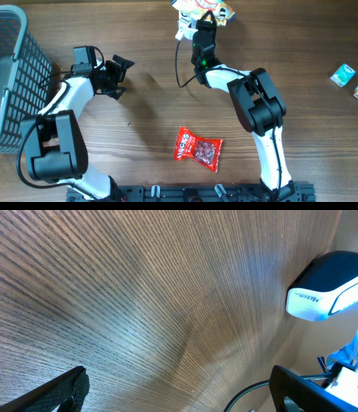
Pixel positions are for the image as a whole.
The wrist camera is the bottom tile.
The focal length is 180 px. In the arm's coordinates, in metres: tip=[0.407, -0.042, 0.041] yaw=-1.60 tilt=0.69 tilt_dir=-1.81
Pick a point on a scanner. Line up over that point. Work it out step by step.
Scanner: at (322, 285)
Where the gripper would land: (129, 324)
Offset right in the picture ~ 0.288 m
Offset up in the picture ~ -0.037 m, ignoring height (the point only appears above the landing spot because of the viewpoint)
Picture right, in the arm's axes = (cos(yaw), sin(yaw)) = (cos(-1.60), sin(-1.60)) = (-0.029, -1.000)
Picture up, in the arm's axes = (-sin(yaw), cos(yaw)) = (1.000, -0.029)
Move = offset right * picture right + offset up * picture up = 0.288 * (-0.029, -1.000) + (-0.037) * (1.000, -0.029) = (-0.045, -0.287) m
Target = tip + move = (0.407, -0.042) + (-0.045, -0.287) = (0.362, -0.329) m
Length of the move = sqrt((-0.045)**2 + (-0.287)**2) = 0.291 m
Already lined up (within 0.02 m)? 0.291 >= 0.02, so no
